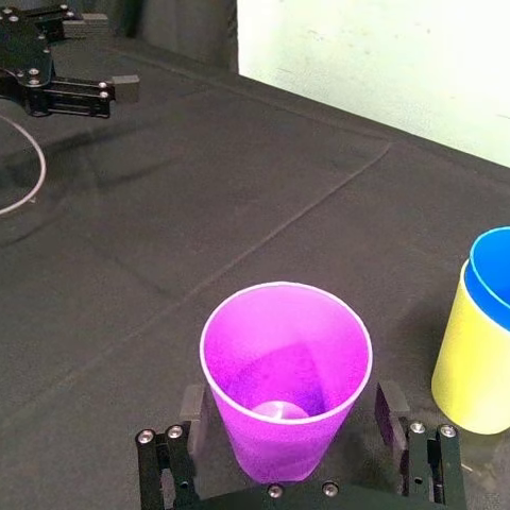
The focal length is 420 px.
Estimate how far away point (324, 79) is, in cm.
83.2
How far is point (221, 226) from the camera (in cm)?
34.3
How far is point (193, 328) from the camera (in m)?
0.264
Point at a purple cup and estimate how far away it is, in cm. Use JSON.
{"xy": [286, 350], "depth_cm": 20.1}
